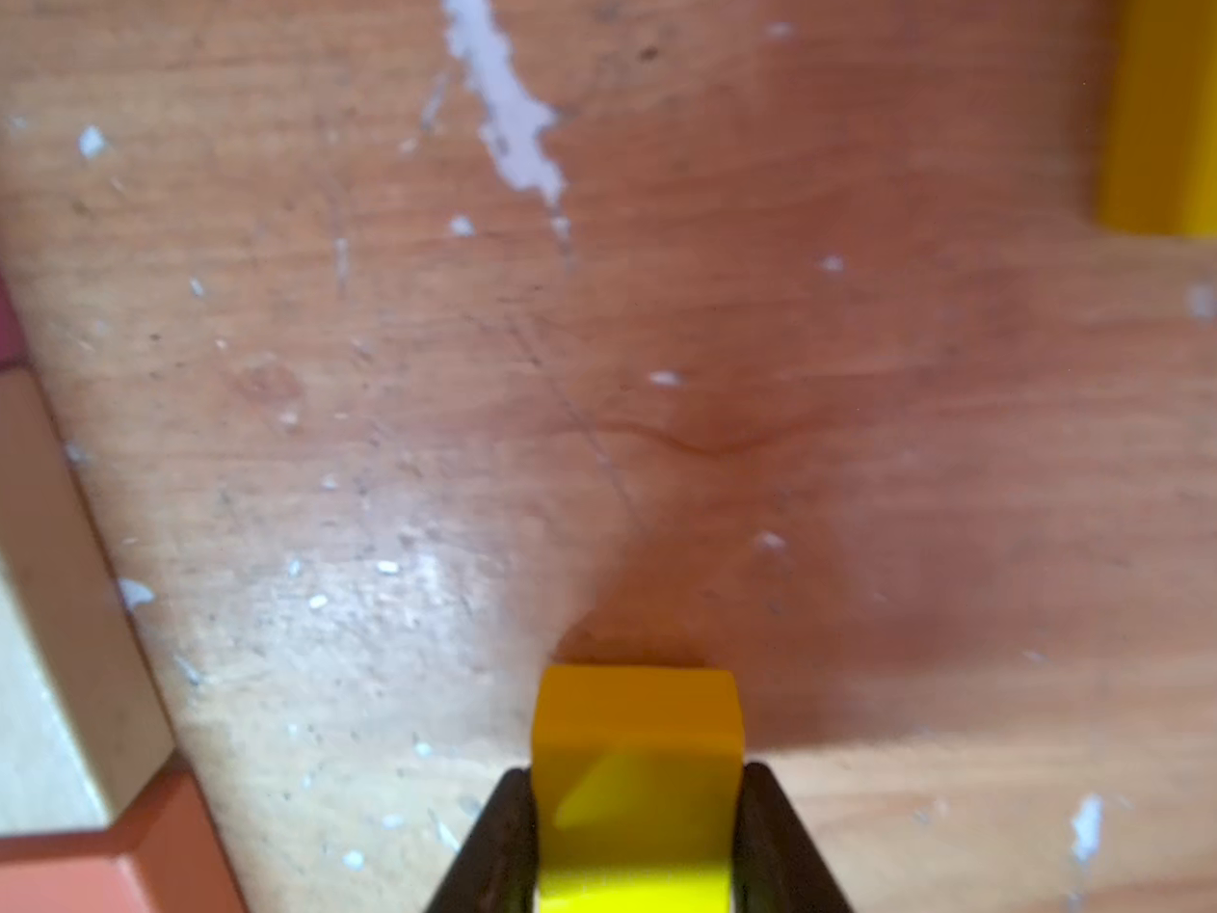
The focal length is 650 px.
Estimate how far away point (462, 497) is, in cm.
9.4
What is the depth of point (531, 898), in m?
0.089
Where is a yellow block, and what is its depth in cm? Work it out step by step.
Pixel: (635, 738)
Endpoints: (539, 845), (731, 845)
Apparent size = 731 - 539 = 192 px
True size: about 2.6 cm
Distance = focal length * true size / apparent size = 650 * 2.6 / 192 = 8.8 cm
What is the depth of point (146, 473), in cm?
9.3
